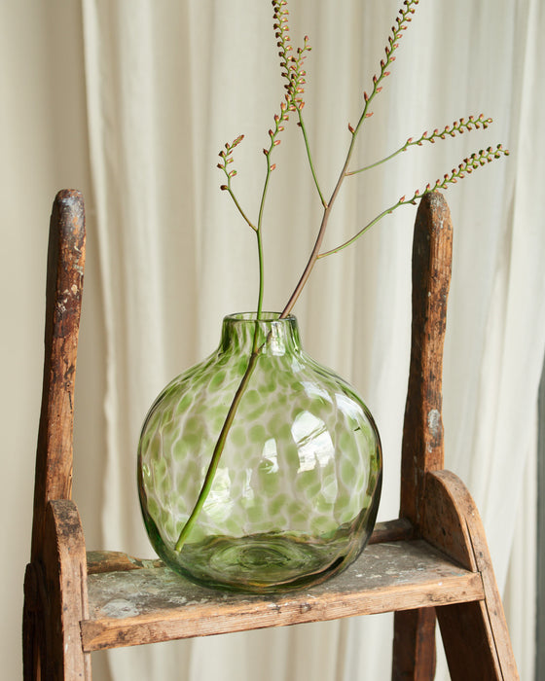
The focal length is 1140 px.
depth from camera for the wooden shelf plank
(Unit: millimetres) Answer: 951 millimetres
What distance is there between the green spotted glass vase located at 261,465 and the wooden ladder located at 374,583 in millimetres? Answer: 156 millimetres
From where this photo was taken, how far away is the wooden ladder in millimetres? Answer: 1008 millimetres
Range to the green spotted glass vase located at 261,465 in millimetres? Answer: 958 millimetres
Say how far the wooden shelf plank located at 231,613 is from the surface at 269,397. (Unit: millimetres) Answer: 184 millimetres
